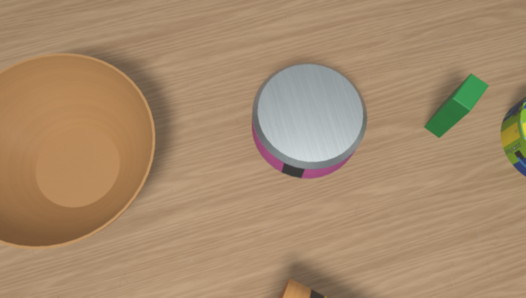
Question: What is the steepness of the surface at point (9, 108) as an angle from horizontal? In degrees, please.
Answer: 56 degrees

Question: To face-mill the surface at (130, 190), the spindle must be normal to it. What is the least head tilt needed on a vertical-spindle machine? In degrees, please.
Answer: 56 degrees

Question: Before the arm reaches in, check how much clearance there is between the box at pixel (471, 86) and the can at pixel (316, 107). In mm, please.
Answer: 53 millimeters

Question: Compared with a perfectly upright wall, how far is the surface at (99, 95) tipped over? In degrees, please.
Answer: 37 degrees

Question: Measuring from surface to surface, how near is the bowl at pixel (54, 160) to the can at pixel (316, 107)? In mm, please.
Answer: 71 millimeters

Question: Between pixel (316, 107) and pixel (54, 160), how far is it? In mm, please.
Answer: 202 millimeters

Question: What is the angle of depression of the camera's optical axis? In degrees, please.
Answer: 71 degrees

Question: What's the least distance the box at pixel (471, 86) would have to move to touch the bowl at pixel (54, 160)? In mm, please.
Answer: 205 millimeters

